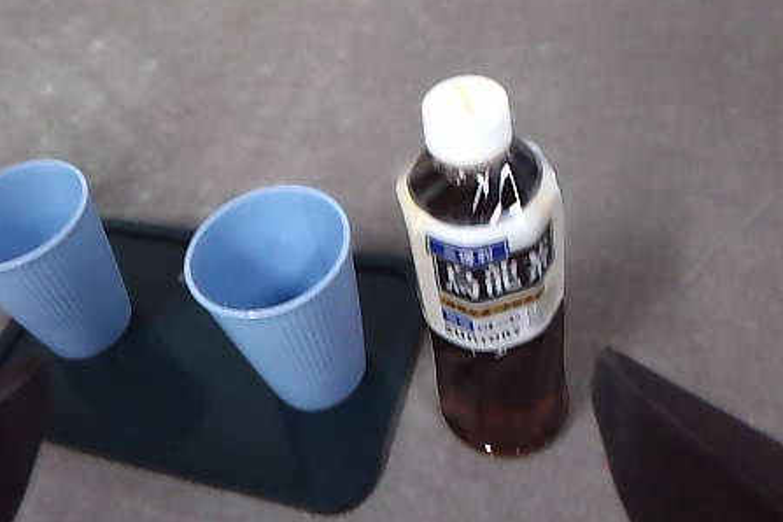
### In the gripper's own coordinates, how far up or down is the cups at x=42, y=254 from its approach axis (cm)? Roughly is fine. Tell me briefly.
The gripper should go 11 centimetres down.

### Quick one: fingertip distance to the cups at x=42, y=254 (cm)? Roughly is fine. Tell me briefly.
33 centimetres.

